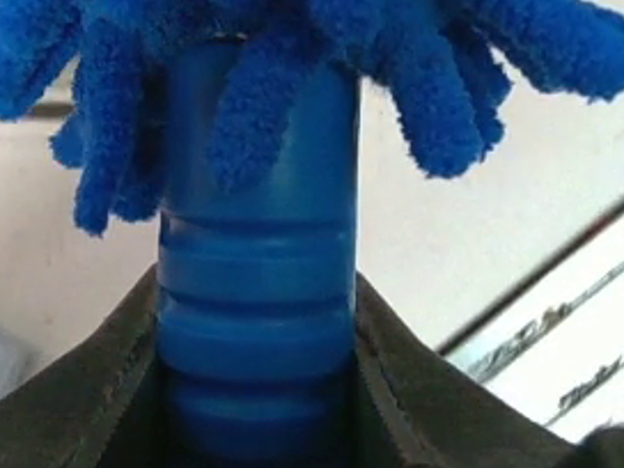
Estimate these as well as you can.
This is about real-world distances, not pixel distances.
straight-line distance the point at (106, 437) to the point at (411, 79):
4.6 cm
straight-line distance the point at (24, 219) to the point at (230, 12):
37.4 cm
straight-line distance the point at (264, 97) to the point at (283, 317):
2.6 cm
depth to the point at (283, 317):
10.6 cm
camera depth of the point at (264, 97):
9.6 cm
